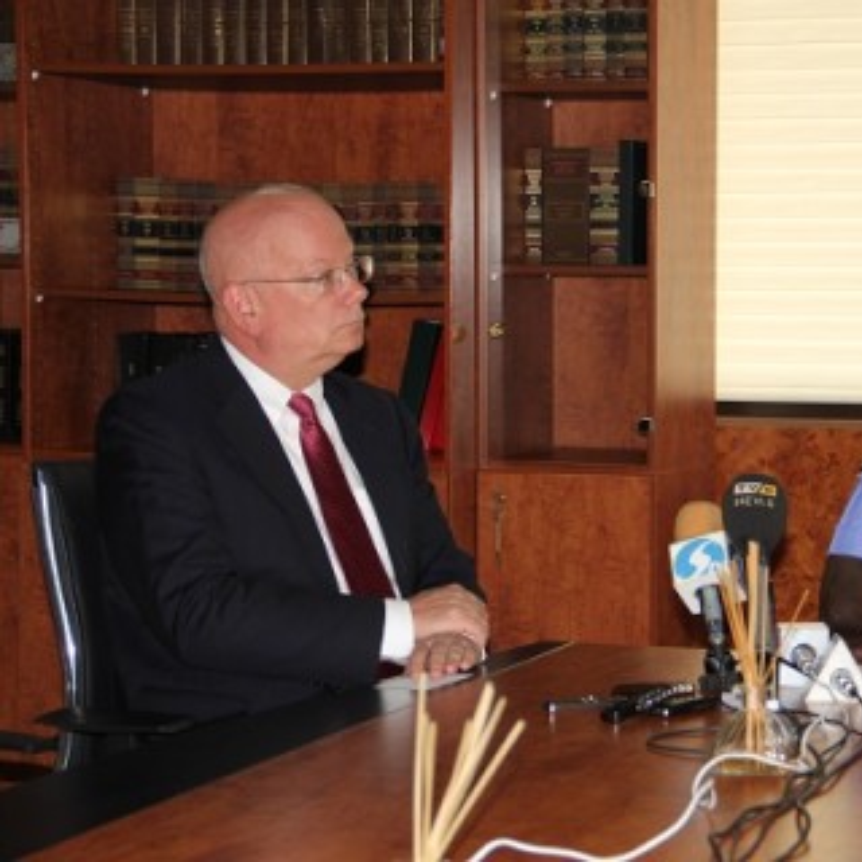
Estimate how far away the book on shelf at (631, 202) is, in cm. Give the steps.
Endpoints: (633, 139), (633, 265)
True span ≈ 30.0 cm
Apparent span = 265 − 139 = 126 px
Focal length ≈ 2110 px
Depth = focal length × true span ÷ apparent span = 2110 × 30.0 ÷ 126 = 502.4 cm
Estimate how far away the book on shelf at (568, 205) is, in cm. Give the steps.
Endpoints: (562, 146), (564, 264)
True span ≈ 28.3 cm
Apparent span = √((564 − 562)² + (264 − 146)²) = 118 px
Depth = focal length × true span ÷ apparent span = 2110 × 28.3 ÷ 118 = 506.0 cm
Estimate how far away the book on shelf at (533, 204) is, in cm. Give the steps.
Endpoints: (532, 147), (532, 262)
True span ≈ 27.9 cm
Apparent span = 262 − 147 = 115 px
Depth = focal length × true span ÷ apparent span = 2110 × 27.9 ÷ 115 = 511.9 cm
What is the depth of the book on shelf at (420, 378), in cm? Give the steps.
Endpoints: (436, 320), (414, 422)
True span ≈ 25.1 cm
Apparent span = √((436 − 414)² + (422 − 320)²) = 104 px
Depth = focal length × true span ÷ apparent span = 2110 × 25.1 ÷ 104 = 509.2 cm
